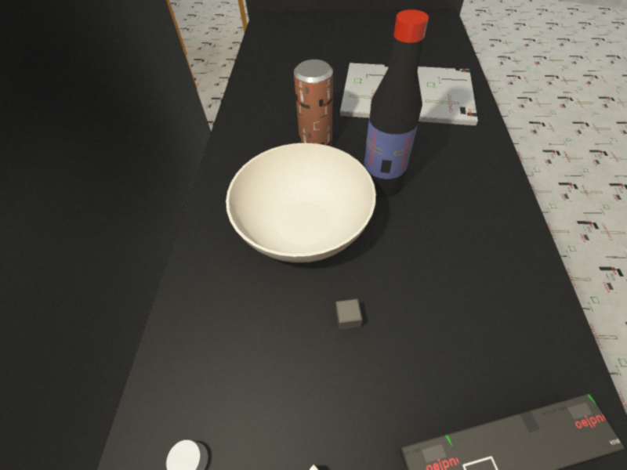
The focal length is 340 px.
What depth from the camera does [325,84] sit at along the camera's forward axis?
46.0cm

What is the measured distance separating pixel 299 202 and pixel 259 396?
0.261 metres

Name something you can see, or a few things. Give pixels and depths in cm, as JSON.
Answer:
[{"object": "cube", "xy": [348, 314], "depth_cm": 37.8}, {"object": "can", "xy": [314, 101], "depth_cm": 47.5}, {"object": "bowl", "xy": [301, 201], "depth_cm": 50.0}, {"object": "box", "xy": [520, 441], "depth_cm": 29.5}]

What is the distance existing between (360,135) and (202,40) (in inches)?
77.73

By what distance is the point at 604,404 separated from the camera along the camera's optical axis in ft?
1.119

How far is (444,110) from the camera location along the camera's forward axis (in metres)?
0.601

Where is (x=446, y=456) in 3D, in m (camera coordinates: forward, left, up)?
(0.291, -0.112, -0.187)

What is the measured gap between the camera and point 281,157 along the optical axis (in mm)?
486

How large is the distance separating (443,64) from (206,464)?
0.770 m

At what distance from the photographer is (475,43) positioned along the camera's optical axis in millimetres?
1961

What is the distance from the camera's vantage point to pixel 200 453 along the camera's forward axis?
0.309m

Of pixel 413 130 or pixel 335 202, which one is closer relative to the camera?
pixel 413 130

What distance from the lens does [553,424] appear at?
0.988 ft

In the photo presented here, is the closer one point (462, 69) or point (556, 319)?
point (556, 319)

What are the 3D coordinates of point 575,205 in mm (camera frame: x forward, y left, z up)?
(1275, -972, 109)

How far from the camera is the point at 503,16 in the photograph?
7.009 ft

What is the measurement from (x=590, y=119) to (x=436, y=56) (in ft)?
4.267

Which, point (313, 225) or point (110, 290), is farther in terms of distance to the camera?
point (110, 290)
